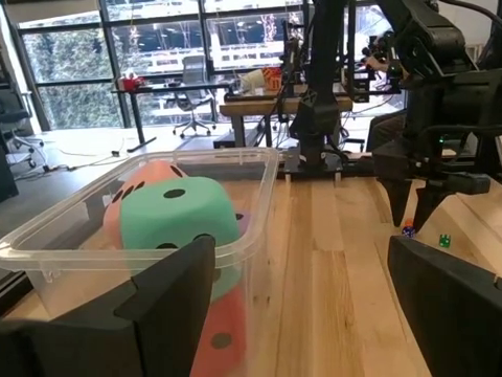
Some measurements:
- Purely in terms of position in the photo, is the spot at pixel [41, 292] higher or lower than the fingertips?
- lower
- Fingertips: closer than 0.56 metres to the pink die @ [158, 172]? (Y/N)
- Y
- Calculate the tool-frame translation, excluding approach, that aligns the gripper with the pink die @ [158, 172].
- 0.119 metres to the left, 0.035 metres down
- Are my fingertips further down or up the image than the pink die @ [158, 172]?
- down
